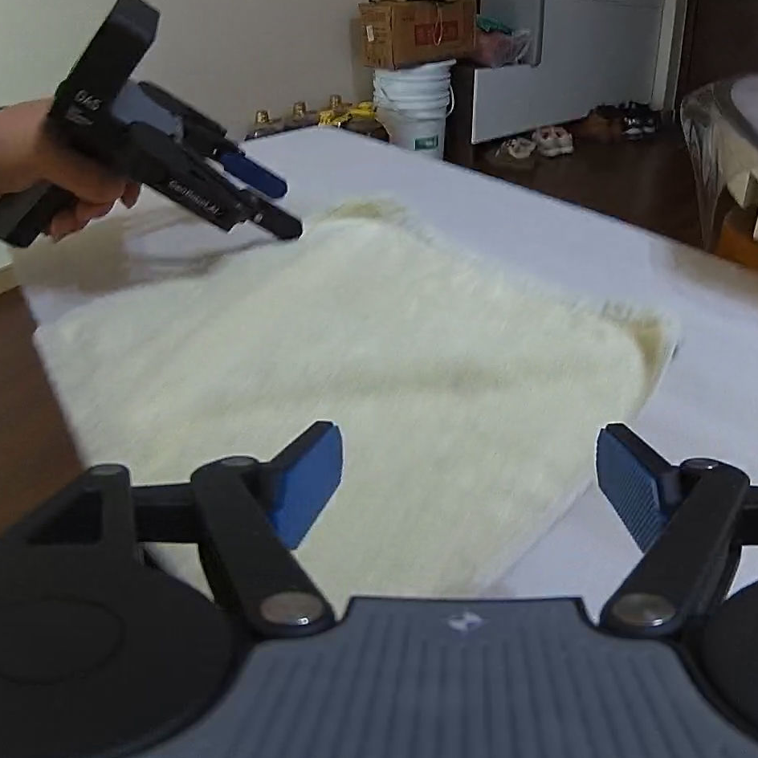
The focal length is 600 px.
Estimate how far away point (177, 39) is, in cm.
164.9
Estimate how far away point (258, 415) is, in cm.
25.4
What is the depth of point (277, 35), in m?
1.90
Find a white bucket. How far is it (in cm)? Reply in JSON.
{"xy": [417, 106], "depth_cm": 212.8}
